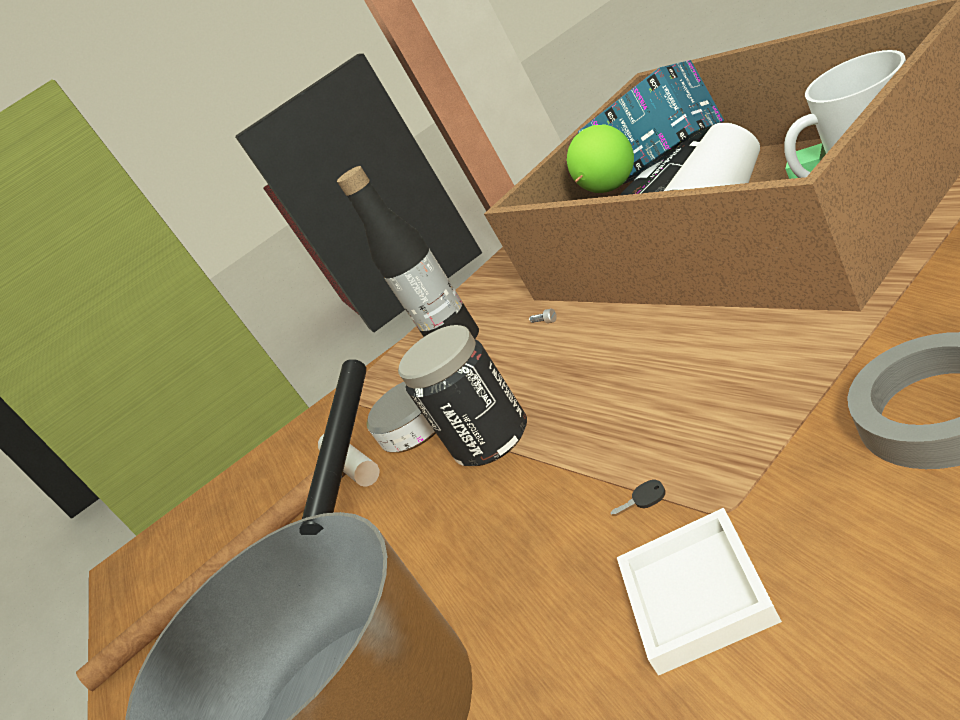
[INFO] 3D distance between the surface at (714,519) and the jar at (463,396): 25 centimetres.
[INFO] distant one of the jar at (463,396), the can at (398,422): The can.
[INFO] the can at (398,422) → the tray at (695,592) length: 39 centimetres.
